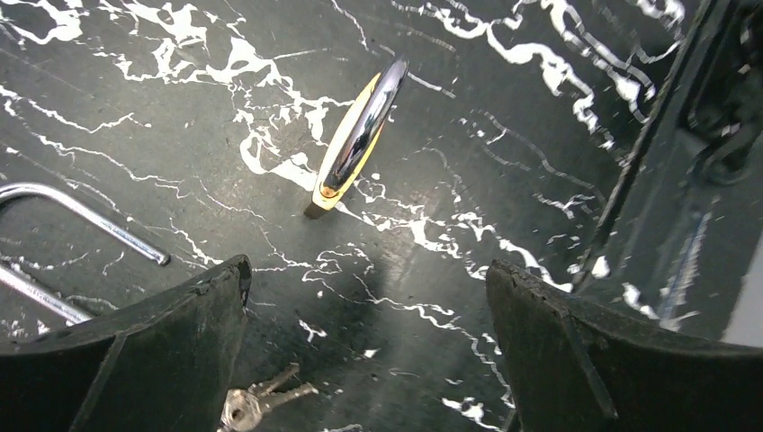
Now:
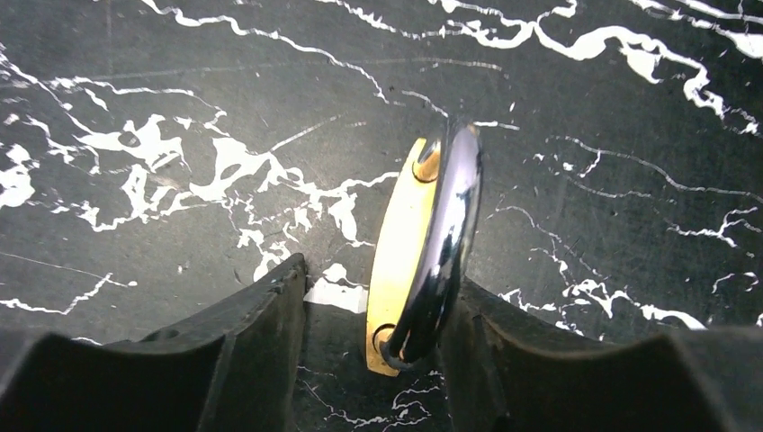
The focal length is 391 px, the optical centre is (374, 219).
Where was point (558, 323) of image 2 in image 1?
[443, 235]
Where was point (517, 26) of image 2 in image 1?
[475, 23]
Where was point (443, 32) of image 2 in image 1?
[421, 11]
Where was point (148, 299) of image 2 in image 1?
[157, 139]
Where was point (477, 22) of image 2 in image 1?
[447, 11]
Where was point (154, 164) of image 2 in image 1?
[181, 42]
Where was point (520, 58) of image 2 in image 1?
[471, 47]
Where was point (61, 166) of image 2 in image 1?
[107, 21]
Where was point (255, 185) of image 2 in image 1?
[255, 81]
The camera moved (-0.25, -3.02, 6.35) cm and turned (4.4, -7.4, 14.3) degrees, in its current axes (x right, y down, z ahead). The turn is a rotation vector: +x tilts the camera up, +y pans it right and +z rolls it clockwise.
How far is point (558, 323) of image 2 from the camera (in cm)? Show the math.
Match in image 1: (443, 235)
Lens distortion: small
Without the rotation = (443, 235) rotated by (-4.4, 7.4, -14.3) degrees = (502, 241)
Shift in y = 241 − 323 = -82 px
Pixels from centre = 241 − 219 = 22 px
Depth = (focal length × move down − pixels from centre × move ahead) ÷ shift = (391 × (-3.02) − 22 × 6.35) ÷ (-82) = (-1180.82 − 139.7) ÷ (-82) = -1320.52 ÷ (-82) = 16.1 cm
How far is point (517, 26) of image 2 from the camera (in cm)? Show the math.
Match in image 1: (475, 23)
Lens distortion: small
Without the rotation = (475, 23) rotated by (-4.4, 7.4, -14.3) degrees = (477, 28)
Shift in x = 477 − 517 = -40 px
Pixels from centre = 477 − 374 = 103 px
Depth = (focal length × move right − pixels from centre × move ahead) ÷ shift = (391 × (-0.25) − 103 × 6.35) ÷ (-40) = (-97.75 − 654.05) ÷ (-40) = -751.8 ÷ (-40) = 18.8 cm
